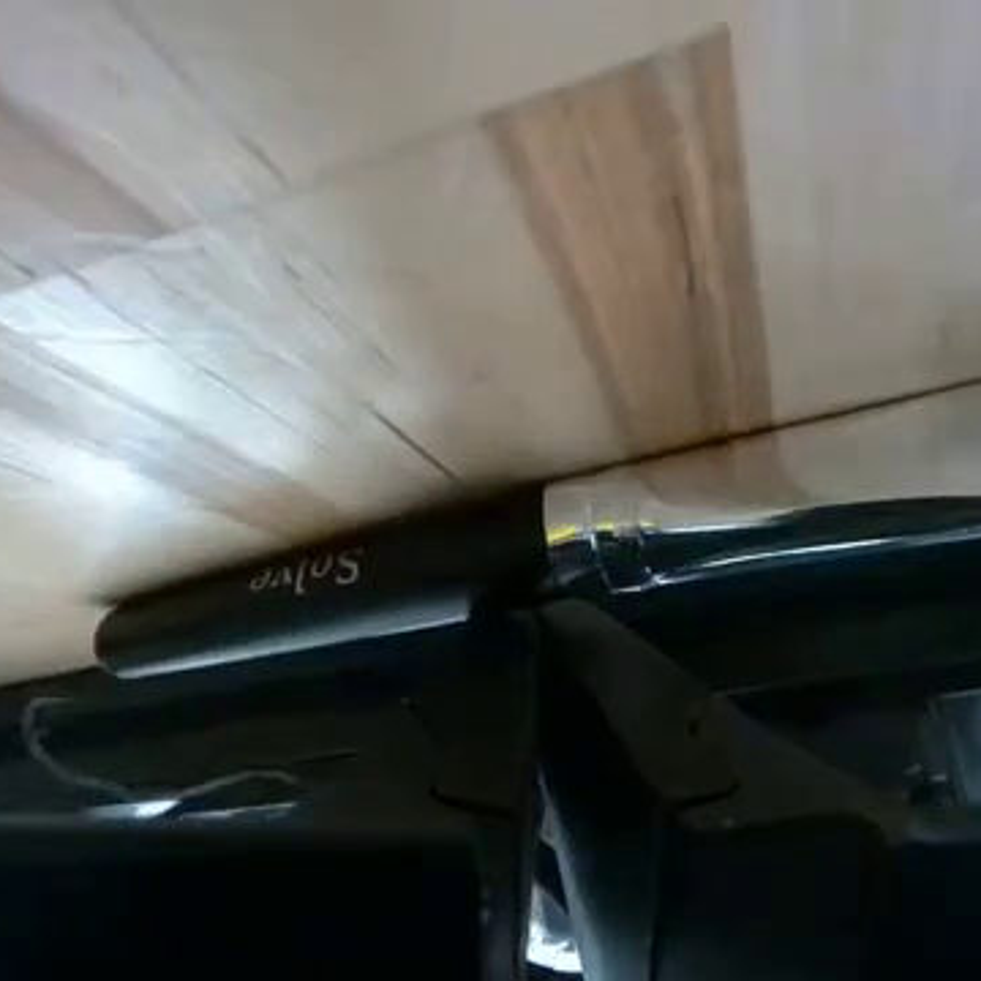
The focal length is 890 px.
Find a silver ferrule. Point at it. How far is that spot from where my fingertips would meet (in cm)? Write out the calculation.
Where the fingertips would meet: pixel (552, 644), depth ≈ 10.9 cm
Silver ferrule: pixel (835, 486), depth ≈ 8.8 cm
Ahead = object depth − fingertip depth = 8.8 − 10.9 = -2.1 cm
Right of the fingertips ≈ 2.6 cm
Down from the fingertips ≈ -1.9 cm
Total distance = √(ahead² + right² + down²) = √((-2.1)² + 2.6² + (-1.9)²) = 3.8 cm
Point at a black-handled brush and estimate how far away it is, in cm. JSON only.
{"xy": [412, 573], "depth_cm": 10.3}
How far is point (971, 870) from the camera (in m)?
0.035
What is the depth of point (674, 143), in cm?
4.6
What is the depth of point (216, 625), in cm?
11.2
